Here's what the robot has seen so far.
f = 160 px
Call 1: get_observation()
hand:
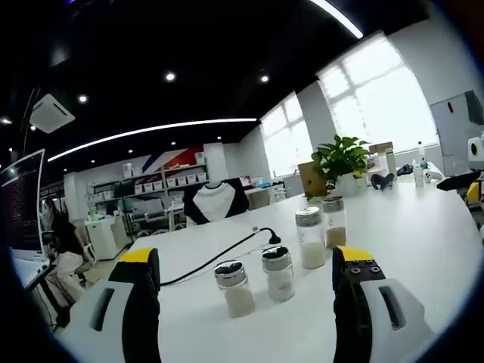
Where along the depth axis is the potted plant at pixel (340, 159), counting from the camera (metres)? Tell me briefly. 0.81 meters from the camera.
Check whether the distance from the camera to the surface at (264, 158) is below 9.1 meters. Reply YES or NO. YES
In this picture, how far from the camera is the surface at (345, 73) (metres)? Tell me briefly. 1.79 meters or so.
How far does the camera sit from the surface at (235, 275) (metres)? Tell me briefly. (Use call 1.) 0.18 meters or so.
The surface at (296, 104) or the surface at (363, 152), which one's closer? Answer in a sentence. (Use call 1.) The surface at (363, 152) is nearer the lens.
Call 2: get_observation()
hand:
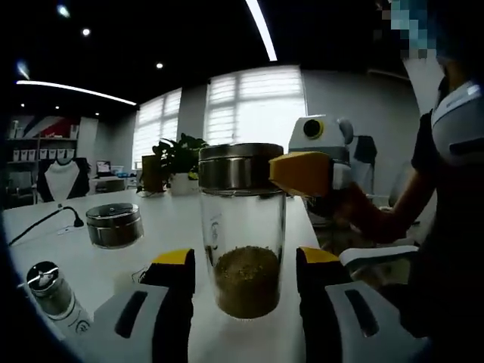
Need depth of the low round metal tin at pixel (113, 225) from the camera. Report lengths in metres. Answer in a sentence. Its depth is about 0.08 meters.
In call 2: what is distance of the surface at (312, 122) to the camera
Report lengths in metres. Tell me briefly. 0.17 meters or so.
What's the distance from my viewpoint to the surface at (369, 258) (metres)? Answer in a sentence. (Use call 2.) It's 0.28 meters away.
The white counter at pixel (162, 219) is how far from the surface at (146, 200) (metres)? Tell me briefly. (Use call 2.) ~0.34 meters
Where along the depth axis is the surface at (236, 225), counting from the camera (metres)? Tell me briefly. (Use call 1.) Roughly 0.79 meters.
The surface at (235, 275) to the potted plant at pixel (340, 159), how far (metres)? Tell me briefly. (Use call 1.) About 0.87 meters.
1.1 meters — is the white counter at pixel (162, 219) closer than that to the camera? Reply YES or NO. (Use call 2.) YES
